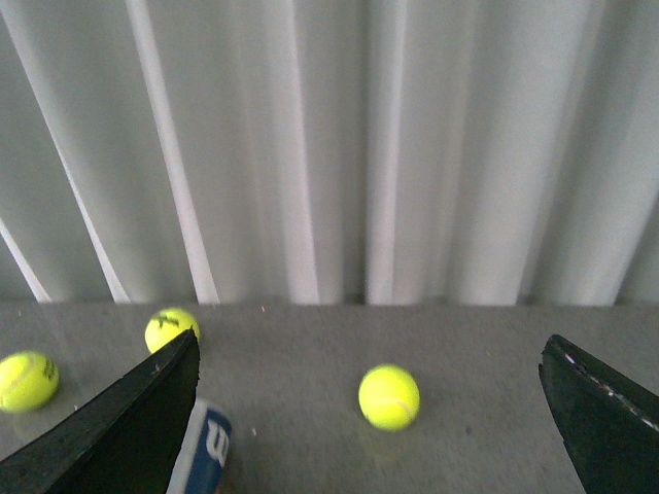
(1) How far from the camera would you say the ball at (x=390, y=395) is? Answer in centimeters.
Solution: Estimated at 44.0 cm.
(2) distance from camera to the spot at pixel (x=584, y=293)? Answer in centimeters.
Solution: The camera is 64.9 cm from the spot at pixel (x=584, y=293).
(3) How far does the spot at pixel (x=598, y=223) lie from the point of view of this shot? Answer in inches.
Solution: Around 23.1 in.
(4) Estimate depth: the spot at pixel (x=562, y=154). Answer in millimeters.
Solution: That's 543 mm.
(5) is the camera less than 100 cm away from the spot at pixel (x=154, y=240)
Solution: yes
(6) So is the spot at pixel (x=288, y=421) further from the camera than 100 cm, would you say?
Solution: no
